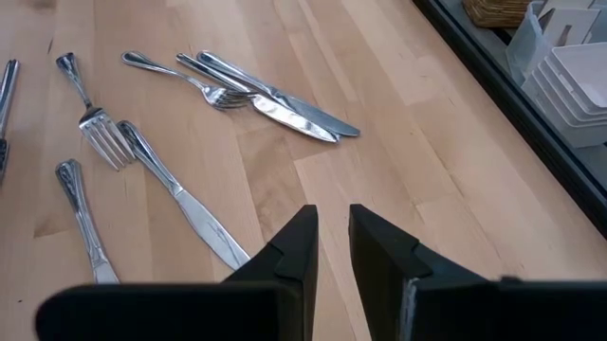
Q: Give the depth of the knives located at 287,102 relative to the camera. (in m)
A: roughly 0.339 m
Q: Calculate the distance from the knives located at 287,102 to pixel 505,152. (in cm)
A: roughly 23.2 cm
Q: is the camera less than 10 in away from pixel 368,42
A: nope
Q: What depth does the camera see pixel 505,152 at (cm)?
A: roughly 31.6 cm
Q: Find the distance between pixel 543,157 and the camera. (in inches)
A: roughly 12.1 in
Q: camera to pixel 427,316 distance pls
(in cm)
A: roughly 5.1 cm
